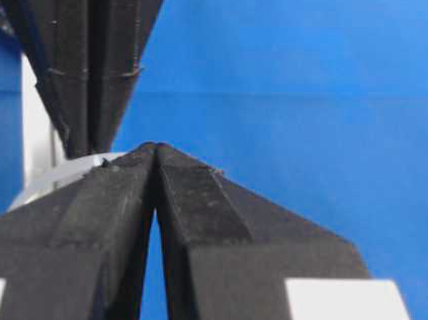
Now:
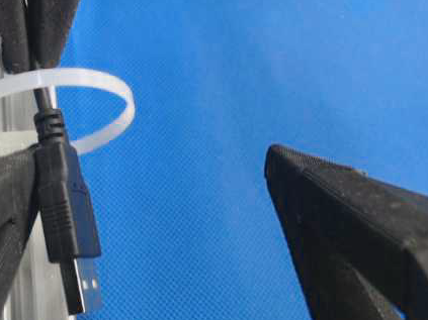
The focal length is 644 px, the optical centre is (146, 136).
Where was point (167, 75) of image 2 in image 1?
hidden
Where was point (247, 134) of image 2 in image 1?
hidden
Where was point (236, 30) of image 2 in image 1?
[249, 138]
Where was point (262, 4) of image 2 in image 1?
[271, 117]
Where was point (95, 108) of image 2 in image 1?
hidden
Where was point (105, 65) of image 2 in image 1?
hidden
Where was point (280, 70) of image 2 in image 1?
[289, 171]
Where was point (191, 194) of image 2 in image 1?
hidden
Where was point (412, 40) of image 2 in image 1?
[401, 149]
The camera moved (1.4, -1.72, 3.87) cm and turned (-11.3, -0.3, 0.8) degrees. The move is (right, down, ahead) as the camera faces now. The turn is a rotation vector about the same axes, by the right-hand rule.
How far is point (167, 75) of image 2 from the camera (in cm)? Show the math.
Same point in image 1: hidden, so can't triangulate
Estimated depth ≈ 25.2 cm
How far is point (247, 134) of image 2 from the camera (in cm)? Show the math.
Same point in image 1: hidden, so can't triangulate
Estimated depth ≈ 24.4 cm
